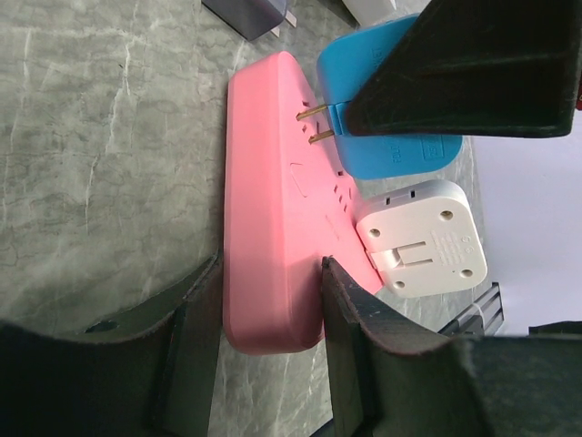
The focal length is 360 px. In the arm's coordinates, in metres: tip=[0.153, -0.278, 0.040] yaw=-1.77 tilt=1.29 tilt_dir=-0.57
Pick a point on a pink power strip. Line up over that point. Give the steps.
Pink power strip: pixel (292, 198)
Where the gripper would land: (275, 263)
Offset right in the image ~ -0.005 m (measured in the arm's xy plane; from this camera angle, the point appears right of the landing spot)
Offset up in the image ~ 0.025 m
Image right, in the arm's axes = (cos(yaw), sin(yaw)) = (cos(-1.77), sin(-1.77)) = (-0.198, -0.980)
Image up, in the arm's axes = (-sin(yaw), cos(yaw)) = (0.980, -0.198)
Move = offset right * image right + offset up * image up = -0.005 * (-0.198, -0.980) + 0.025 * (0.980, -0.198) = (0.025, 0.000) m
New position = tip + move = (0.153, -0.278) + (0.025, 0.000) = (0.178, -0.278) m
Length of the move = sqrt(0.025**2 + 0.000**2) = 0.025 m
Lined up before moving (within 0.02 m)? 0.025 >= 0.02, so no
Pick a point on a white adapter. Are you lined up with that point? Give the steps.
White adapter: pixel (416, 231)
Where the gripper would land: (275, 263)
Offset right in the image ~ 0.073 m
Offset up in the image ~ 0.022 m
Image right, in the arm's axes = (cos(yaw), sin(yaw)) = (cos(-1.77), sin(-1.77)) = (-0.198, -0.980)
Image up, in the arm's axes = (-sin(yaw), cos(yaw)) = (0.980, -0.198)
Move = offset right * image right + offset up * image up = 0.073 * (-0.198, -0.980) + 0.022 * (0.980, -0.198) = (0.007, -0.076) m
New position = tip + move = (0.153, -0.278) + (0.007, -0.076) = (0.160, -0.354) m
Length of the move = sqrt(0.007**2 + (-0.076)**2) = 0.076 m
Lined up (within 0.02 m)? 0.076 >= 0.02, so no
